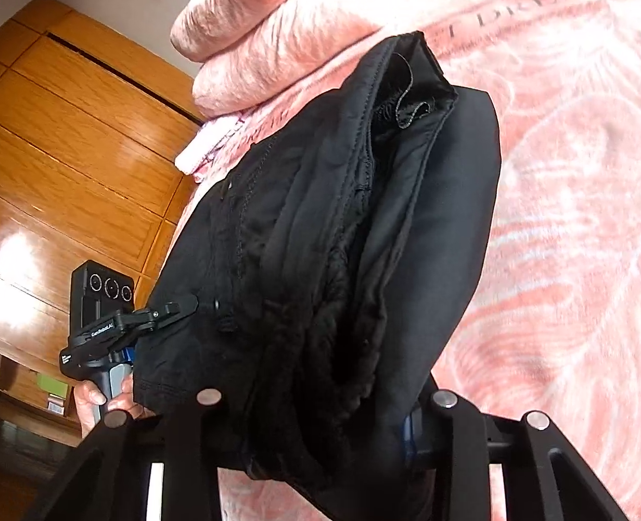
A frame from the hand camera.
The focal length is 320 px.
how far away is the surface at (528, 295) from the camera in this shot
Approx. 14.9 cm.

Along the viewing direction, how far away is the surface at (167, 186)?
Approx. 192.0 cm.

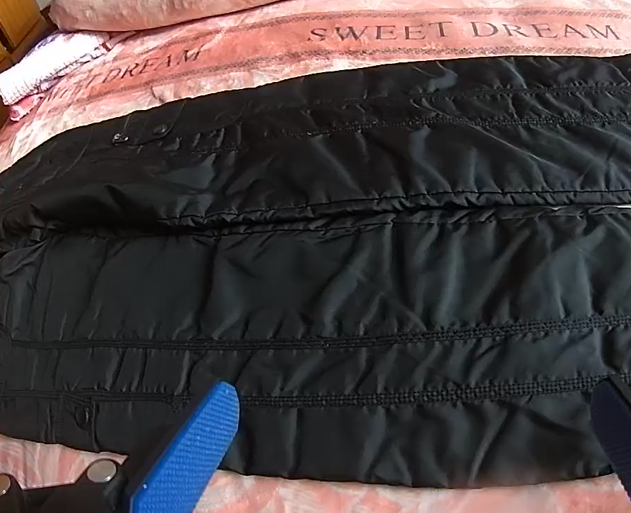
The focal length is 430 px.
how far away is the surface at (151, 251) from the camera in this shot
Approx. 37.2 cm.

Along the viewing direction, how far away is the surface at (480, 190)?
Approx. 31.3 cm.

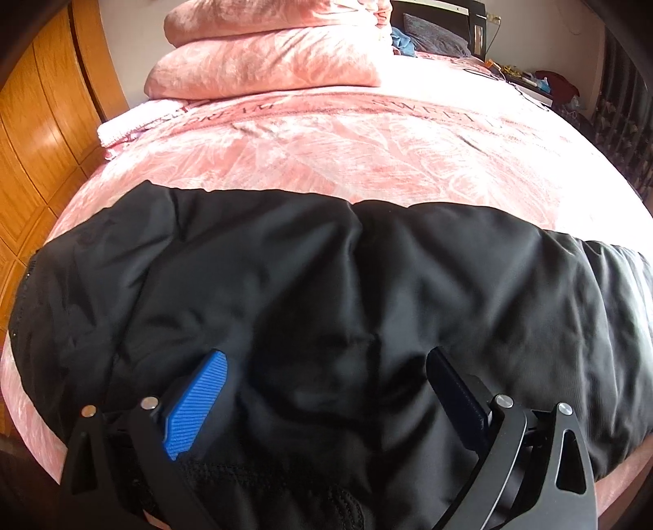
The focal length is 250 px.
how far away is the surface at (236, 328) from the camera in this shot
Approx. 11.7 cm.

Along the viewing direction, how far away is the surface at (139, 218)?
Approx. 15.8 cm.

